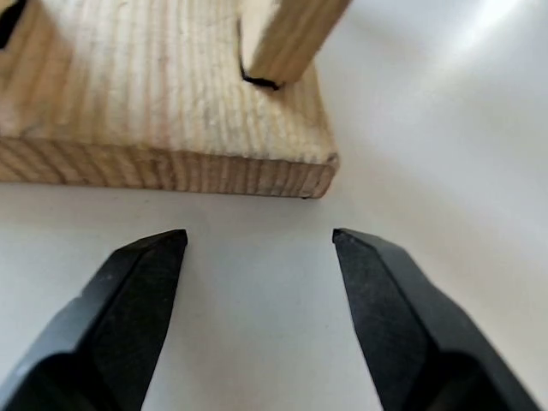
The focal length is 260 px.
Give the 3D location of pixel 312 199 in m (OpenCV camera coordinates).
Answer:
(0.020, -0.009, 0.117)

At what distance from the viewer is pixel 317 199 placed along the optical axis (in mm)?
117

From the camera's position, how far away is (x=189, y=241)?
0.329 feet

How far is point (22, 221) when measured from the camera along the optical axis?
0.089 meters

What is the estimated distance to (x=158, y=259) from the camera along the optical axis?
0.077 meters

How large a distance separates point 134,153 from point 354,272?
8.0 centimetres

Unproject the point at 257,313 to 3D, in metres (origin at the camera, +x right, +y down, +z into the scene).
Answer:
(-0.004, 0.034, 0.095)

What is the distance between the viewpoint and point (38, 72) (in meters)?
0.083

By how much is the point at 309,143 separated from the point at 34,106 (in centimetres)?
8.9

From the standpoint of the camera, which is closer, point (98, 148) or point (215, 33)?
point (98, 148)

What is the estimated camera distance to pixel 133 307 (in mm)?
64

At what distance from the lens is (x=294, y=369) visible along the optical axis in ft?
0.292

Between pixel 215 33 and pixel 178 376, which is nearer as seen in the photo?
pixel 178 376

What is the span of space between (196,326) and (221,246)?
0.098 feet

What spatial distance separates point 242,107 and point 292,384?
0.099 meters

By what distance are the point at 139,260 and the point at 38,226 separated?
5.2 cm

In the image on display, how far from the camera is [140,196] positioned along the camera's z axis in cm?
10.2

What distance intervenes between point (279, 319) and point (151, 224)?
2.35 inches

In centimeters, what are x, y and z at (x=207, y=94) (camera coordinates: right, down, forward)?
(-2.2, -4.6, 9.6)

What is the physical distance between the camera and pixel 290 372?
0.088 m
